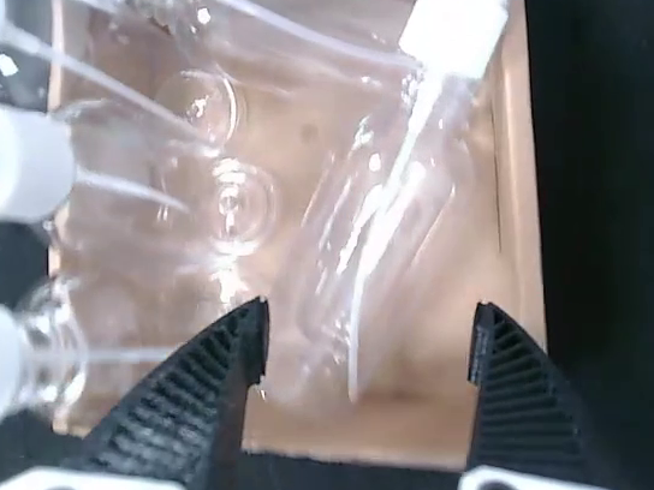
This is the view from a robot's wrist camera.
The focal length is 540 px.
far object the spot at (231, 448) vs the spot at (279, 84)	The spot at (279, 84)
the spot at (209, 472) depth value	8.2 centimeters
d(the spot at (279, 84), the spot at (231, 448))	14.8 centimeters
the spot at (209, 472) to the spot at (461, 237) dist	12.8 centimeters
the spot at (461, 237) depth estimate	18.8 centimeters
